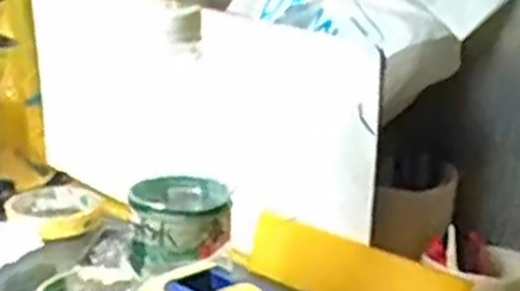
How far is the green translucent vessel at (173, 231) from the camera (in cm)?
53.8
